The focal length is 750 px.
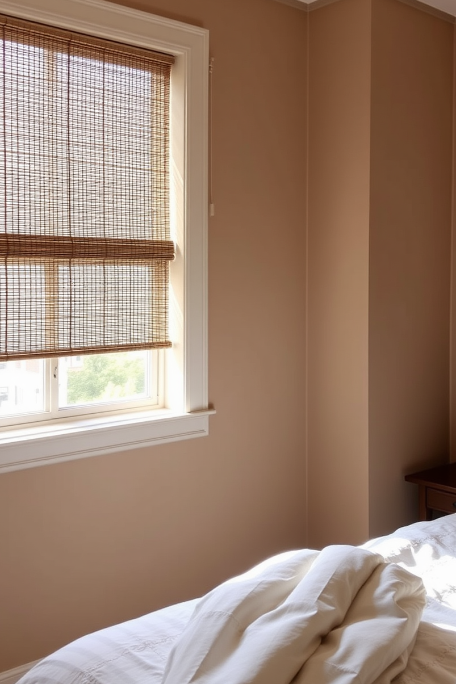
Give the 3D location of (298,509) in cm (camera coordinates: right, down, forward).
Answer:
(33, 79, 354)

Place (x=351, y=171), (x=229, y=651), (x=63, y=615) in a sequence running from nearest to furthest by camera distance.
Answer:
1. (x=229, y=651)
2. (x=63, y=615)
3. (x=351, y=171)

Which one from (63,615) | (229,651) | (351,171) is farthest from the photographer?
(351,171)

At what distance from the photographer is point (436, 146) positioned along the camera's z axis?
3.55 m

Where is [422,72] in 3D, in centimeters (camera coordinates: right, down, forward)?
(90, -125, 344)

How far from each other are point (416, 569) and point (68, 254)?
5.22 ft

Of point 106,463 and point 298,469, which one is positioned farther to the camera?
point 298,469

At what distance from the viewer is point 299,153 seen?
3431 mm

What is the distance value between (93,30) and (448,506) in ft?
7.97

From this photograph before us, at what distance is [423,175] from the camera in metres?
3.48

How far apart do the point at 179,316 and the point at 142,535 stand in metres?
0.88

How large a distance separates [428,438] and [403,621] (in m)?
2.01

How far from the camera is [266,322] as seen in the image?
132 inches

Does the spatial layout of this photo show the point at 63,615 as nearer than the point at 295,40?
Yes

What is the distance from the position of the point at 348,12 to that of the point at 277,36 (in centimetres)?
33

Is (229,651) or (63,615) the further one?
(63,615)

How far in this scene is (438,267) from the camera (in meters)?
3.61

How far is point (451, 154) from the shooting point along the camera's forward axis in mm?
3637

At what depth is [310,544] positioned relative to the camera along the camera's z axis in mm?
3555

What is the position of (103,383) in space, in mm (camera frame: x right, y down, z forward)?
(-491, 163, 2954)

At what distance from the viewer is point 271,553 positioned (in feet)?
11.2

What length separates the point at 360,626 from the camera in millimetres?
1645

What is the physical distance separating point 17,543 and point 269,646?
137cm
